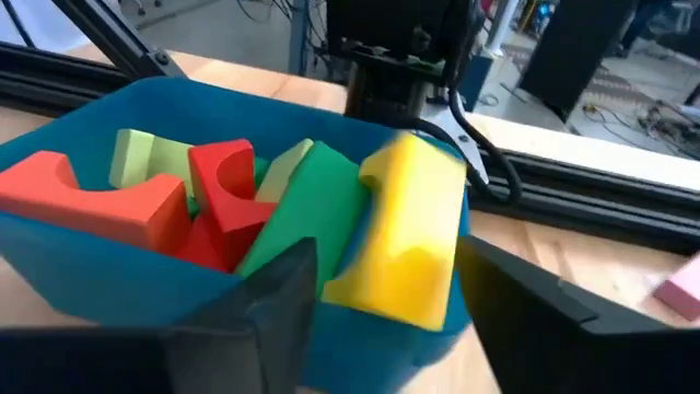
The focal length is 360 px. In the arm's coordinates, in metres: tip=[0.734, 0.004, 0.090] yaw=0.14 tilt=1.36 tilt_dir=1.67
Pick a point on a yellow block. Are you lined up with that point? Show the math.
Yellow block: at (407, 229)
Going straight down, the gripper lands at: (382, 254)
Offset right in the picture ≈ 0.005 m
Offset up in the picture ≈ -0.003 m
Picture right, in the arm's axes = (cos(yaw), sin(yaw)) = (cos(0.14), sin(0.14)) = (0.990, 0.140)
Picture up, in the arm's axes = (-sin(yaw), cos(yaw)) = (-0.140, 0.990)
Move = offset right * picture right + offset up * picture up = 0.005 * (0.990, 0.140) + (-0.003) * (-0.140, 0.990) = (0.005, -0.002) m
Target = tip + move = (0.734, 0.004) + (0.005, -0.002) = (0.739, 0.002) m
Length of the move = sqrt(0.005^2 + (-0.002)^2) = 0.005 m
Lined up (within 0.02 m)? 0.005 < 0.02, so yes
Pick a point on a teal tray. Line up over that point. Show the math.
Teal tray: at (100, 278)
Going straight down, the gripper lands at: (382, 254)
Offset right in the picture ≈ -0.092 m
Offset up in the picture ≈ 0.005 m (measured in the arm's xy plane; from this camera angle, the point appears below the landing spot)
Picture right, in the arm's axes = (cos(yaw), sin(yaw)) = (cos(0.14), sin(0.14)) = (0.990, 0.140)
Picture up, in the arm's axes = (-sin(yaw), cos(yaw)) = (-0.140, 0.990)
Move = offset right * picture right + offset up * picture up = -0.092 * (0.990, 0.140) + 0.005 * (-0.140, 0.990) = (-0.092, -0.008) m
Target = tip + move = (0.734, 0.004) + (-0.092, -0.008) = (0.642, -0.004) m
Length of the move = sqrt((-0.092)^2 + (-0.008)^2) = 0.092 m
Lined up before the move (within 0.02 m)? 0.092 >= 0.02, so no
